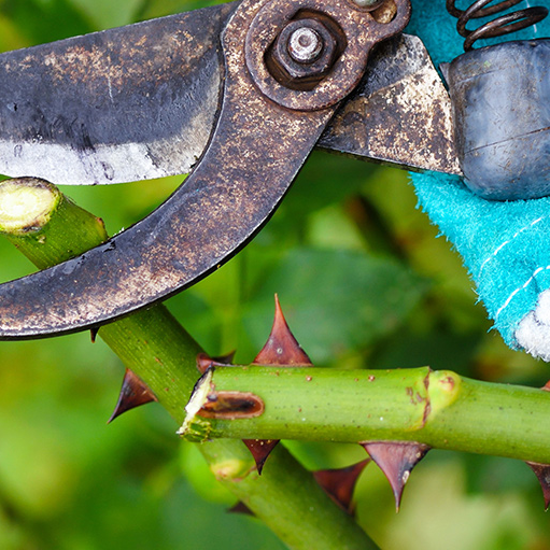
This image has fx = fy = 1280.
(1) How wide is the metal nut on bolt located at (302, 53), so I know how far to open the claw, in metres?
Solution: I'd say 0.01 m.
